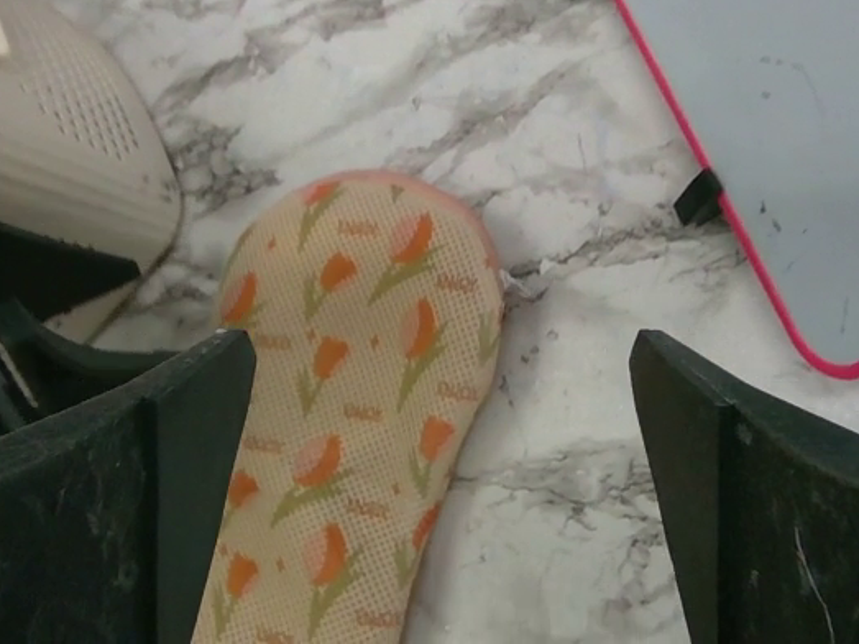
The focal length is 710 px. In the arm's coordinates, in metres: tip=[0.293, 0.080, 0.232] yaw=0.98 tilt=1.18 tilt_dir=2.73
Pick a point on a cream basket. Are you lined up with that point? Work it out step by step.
Cream basket: pixel (51, 150)
Where the gripper would land if lowered vertically: (632, 402)
Error right in the image ≈ -0.287 m
Error up in the image ≈ 0.139 m
Image right, in the arm's axes = (cos(yaw), sin(yaw)) = (cos(0.98), sin(0.98)) = (0.557, 0.830)
Image up, in the arm's axes = (-sin(yaw), cos(yaw)) = (-0.830, 0.557)
Move = error right × image right + error up × image up = -0.287 × (0.557, 0.830) + 0.139 × (-0.830, 0.557) = (-0.275, -0.161) m
Target = tip + move = (0.293, 0.080) + (-0.275, -0.161) = (0.018, -0.081) m
Distance to move = √((-0.275)² + (-0.161)²) = 0.319 m
Lined up (within 0.02 m)? 0.319 ≥ 0.02, so no
